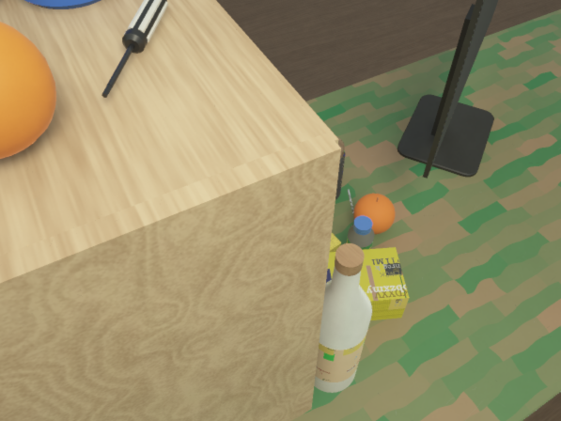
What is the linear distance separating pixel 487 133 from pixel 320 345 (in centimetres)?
67.7

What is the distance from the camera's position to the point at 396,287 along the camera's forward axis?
2.501 ft

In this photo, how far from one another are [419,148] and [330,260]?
0.380 m

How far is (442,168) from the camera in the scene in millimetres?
1004

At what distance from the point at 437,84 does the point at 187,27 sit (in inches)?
35.97

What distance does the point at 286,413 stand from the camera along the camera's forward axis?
0.668 meters

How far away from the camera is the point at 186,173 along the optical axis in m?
0.306

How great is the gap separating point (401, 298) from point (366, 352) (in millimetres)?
102

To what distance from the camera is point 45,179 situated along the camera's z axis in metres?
0.304

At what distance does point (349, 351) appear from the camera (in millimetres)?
624

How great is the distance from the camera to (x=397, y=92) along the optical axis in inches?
45.89

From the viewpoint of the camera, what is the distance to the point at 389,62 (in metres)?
2.807

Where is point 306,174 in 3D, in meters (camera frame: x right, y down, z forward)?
(0.017, -0.023, 0.320)

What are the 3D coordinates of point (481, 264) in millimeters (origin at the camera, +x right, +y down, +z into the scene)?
(353, 95, 864)

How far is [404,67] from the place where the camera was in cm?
122.8

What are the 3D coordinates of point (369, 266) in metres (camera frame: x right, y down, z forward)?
(0.141, 0.088, 0.786)

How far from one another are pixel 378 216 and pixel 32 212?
0.648 metres
